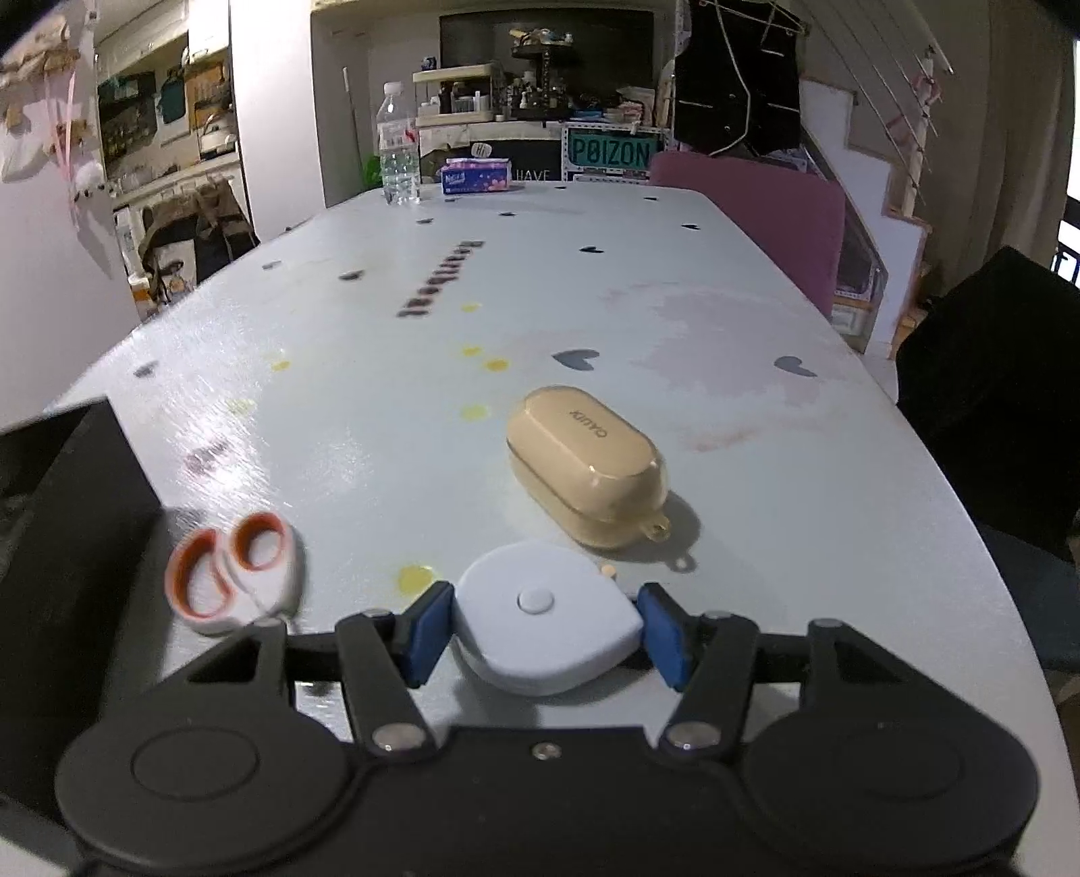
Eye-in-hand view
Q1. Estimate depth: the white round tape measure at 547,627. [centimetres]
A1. Roughly 12.9 centimetres.

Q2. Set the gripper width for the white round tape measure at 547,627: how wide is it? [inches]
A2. 1.9 inches wide.

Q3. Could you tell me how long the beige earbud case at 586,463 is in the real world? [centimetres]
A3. It's about 8.0 centimetres long.

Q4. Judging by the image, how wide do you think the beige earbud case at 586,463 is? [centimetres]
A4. My estimate is 4.8 centimetres.

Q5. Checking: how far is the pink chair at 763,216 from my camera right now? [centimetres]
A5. Depth: 146.6 centimetres.

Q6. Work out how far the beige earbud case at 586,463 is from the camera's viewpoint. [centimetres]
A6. Roughly 17.8 centimetres.

